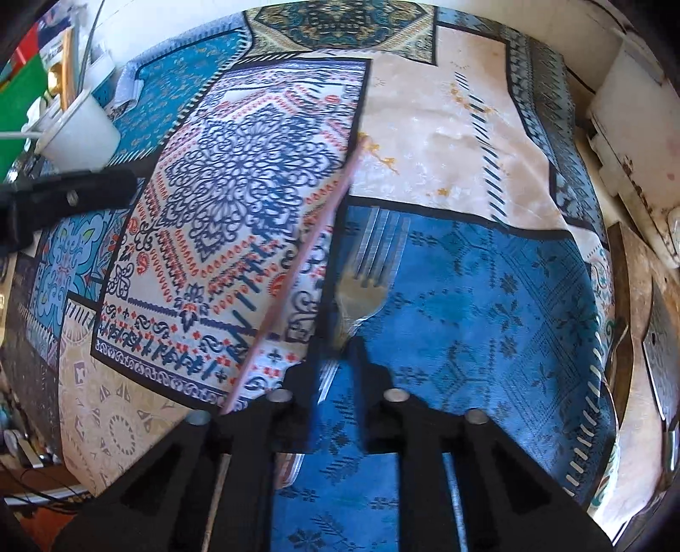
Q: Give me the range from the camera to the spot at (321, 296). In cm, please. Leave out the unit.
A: 13.5
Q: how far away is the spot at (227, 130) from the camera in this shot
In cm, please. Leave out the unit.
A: 18.1
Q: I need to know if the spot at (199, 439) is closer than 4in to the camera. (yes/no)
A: Yes.
